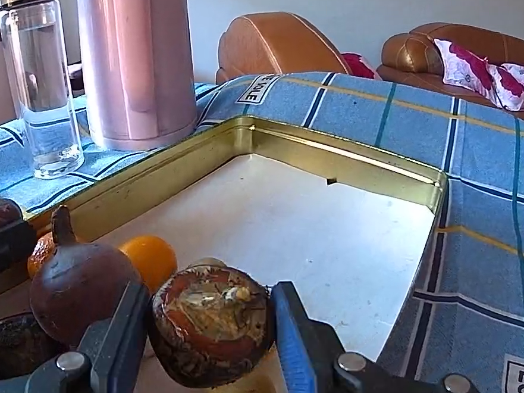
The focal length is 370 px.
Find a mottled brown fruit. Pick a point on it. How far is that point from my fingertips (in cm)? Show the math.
Where the fingertips would meet: at (211, 297), depth: about 12.9 cm
Mottled brown fruit: at (211, 326), depth: about 10.0 cm
Ahead = object depth - fingertip depth = 10.0 - 12.9 = -2.9 cm
Right of the fingertips: about 0.0 cm
Down from the fingertips: about 0.0 cm
Total distance = sqrt(ahead^2 + right^2 + down^2) = sqrt((-2.9)^2 + 0.0^2 + 0.0^2) = 2.9 cm
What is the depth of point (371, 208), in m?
0.265
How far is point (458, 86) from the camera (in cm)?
177.5
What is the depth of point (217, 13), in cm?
220.7
